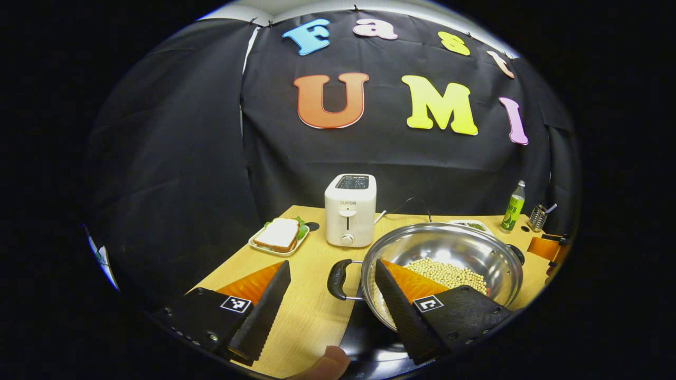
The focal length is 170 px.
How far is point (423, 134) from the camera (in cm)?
57.6
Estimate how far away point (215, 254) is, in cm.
53.4
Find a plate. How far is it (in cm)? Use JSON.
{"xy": [254, 246], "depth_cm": 38.9}
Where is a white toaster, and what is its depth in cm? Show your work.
Position in the image: (350, 190)
Edges: (325, 210), (375, 210)
Apparent span = 375 - 325 = 50 px
Real span ≈ 11.5 cm
Depth = focal length × real span / apparent span = 170 × 11.5 / 50 = 39.1 cm
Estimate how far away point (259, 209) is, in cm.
74.6
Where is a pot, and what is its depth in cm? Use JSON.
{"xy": [454, 244], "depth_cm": 26.5}
